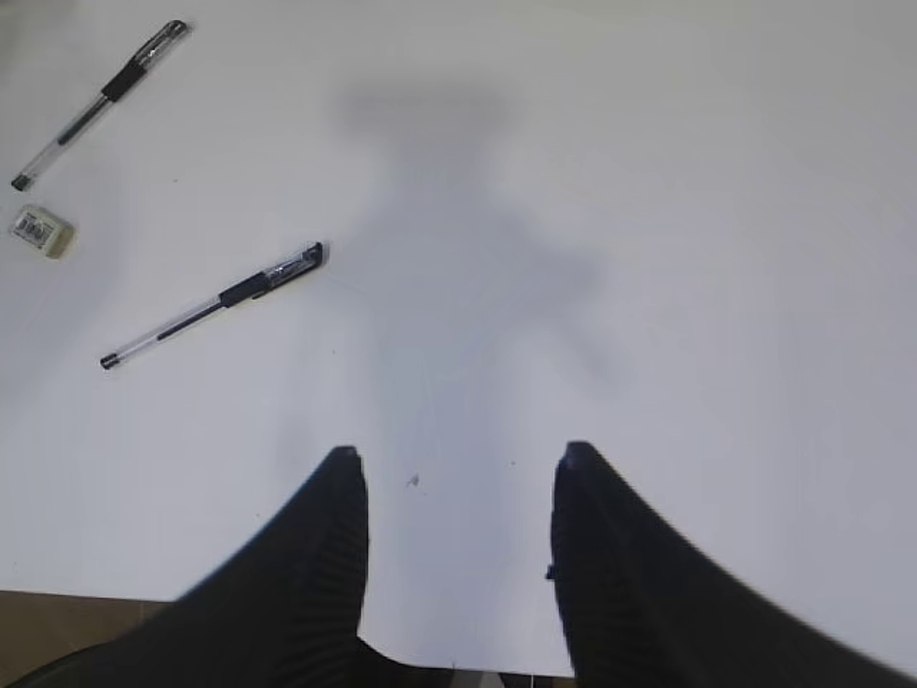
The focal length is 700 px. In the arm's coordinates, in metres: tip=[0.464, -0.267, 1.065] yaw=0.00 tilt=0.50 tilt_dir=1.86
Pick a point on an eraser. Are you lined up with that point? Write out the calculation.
Eraser: pixel (40, 230)
Where the gripper would land: (519, 388)
Offset right in the picture ≈ -0.297 m
Offset up in the picture ≈ 0.097 m
Picture right, in the arm's axes = (cos(yaw), sin(yaw)) = (cos(0.00), sin(0.00)) = (1.000, 0.000)
Picture up, in the arm's axes = (-sin(yaw), cos(yaw)) = (0.000, 1.000)
Move = offset right × picture right + offset up × picture up = -0.297 × (1.000, 0.000) + 0.097 × (0.000, 1.000) = (-0.297, 0.097) m
Target = tip + move = (0.464, -0.267) + (-0.297, 0.097) = (0.167, -0.170) m
Length of the move = √((-0.297)² + 0.097²) = 0.312 m
Lined up (within 0.02 m)? 0.312 ≥ 0.02, so no
